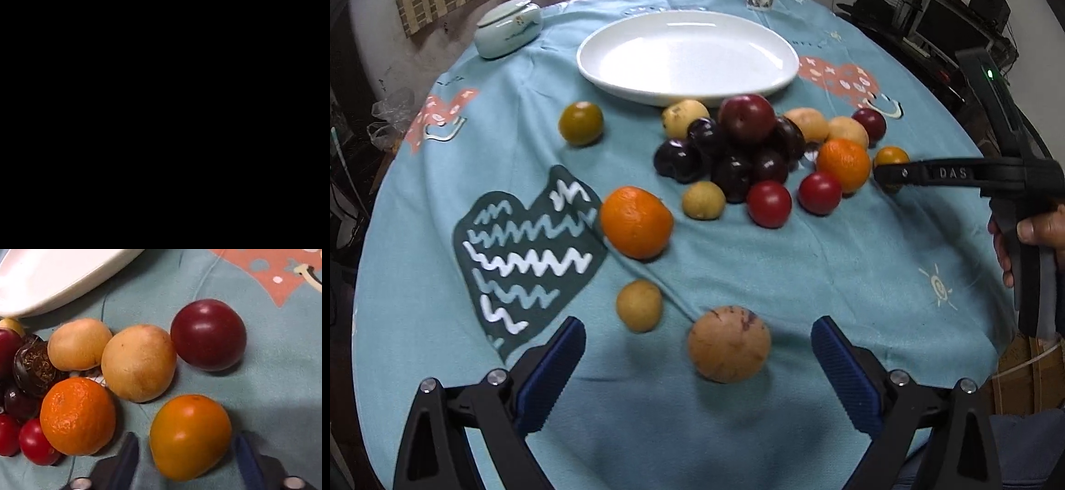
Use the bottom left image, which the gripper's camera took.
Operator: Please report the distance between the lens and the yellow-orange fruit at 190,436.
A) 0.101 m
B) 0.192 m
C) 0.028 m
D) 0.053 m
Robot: A
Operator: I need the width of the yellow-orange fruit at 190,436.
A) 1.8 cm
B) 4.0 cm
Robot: B
